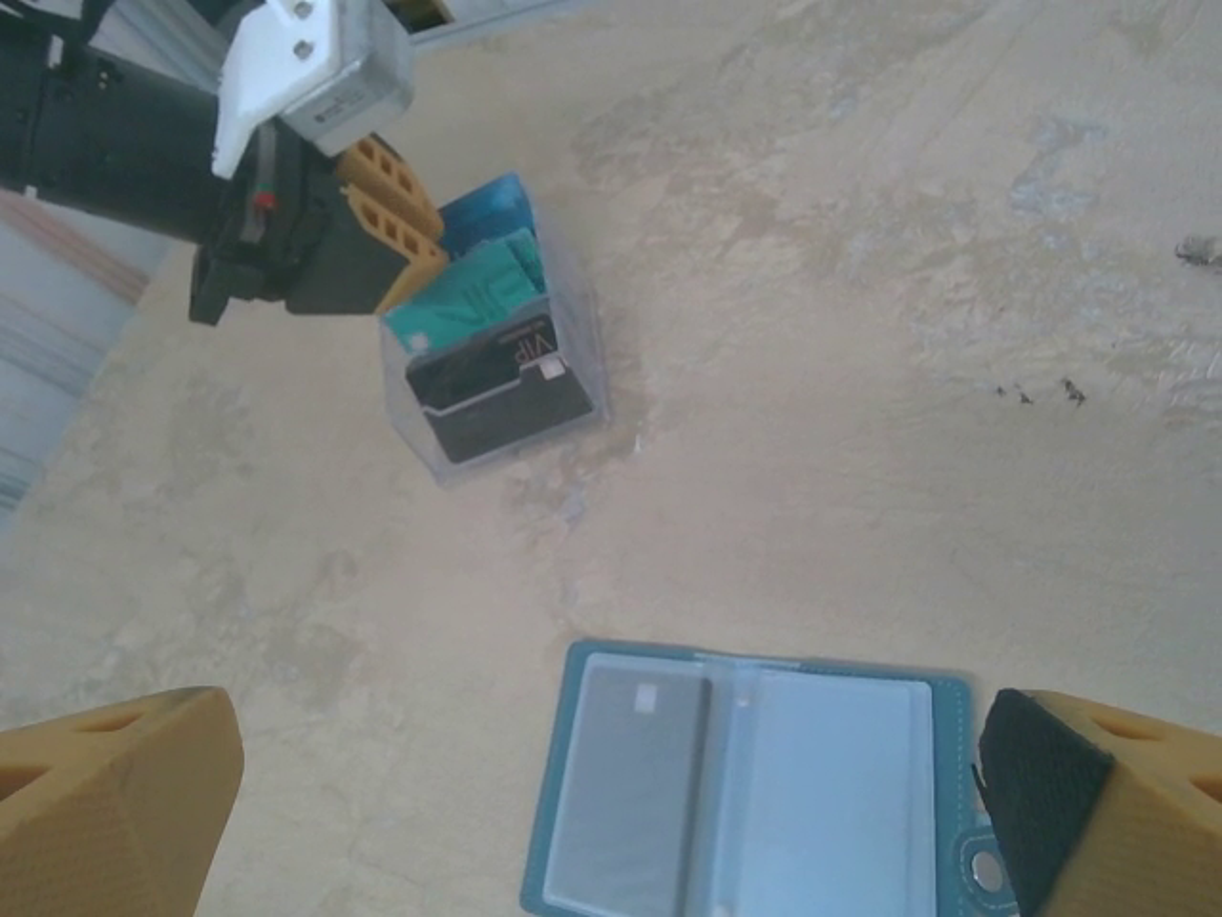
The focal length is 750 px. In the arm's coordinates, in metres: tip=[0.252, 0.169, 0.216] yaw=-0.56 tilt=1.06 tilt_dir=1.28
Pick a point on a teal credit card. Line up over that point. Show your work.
Teal credit card: pixel (493, 277)
Spot straight below the gripper: (873, 833)
Offset right in the picture ~ -0.136 m
Offset up in the picture ~ 0.253 m
Picture right, in the arm's axes = (cos(yaw), sin(yaw)) = (cos(-0.56), sin(-0.56)) = (0.847, -0.531)
Picture up, in the arm's axes = (-sin(yaw), cos(yaw)) = (0.531, 0.847)
Move = offset right * picture right + offset up * picture up = -0.136 * (0.847, -0.531) + 0.253 * (0.531, 0.847) = (0.019, 0.287) m
Goal = tip + move = (0.252, 0.169) + (0.019, 0.287) = (0.271, 0.456) m
Length of the move = sqrt(0.019**2 + 0.287**2) = 0.288 m
Lined up before moving (within 0.02 m)? 0.288 >= 0.02, so no
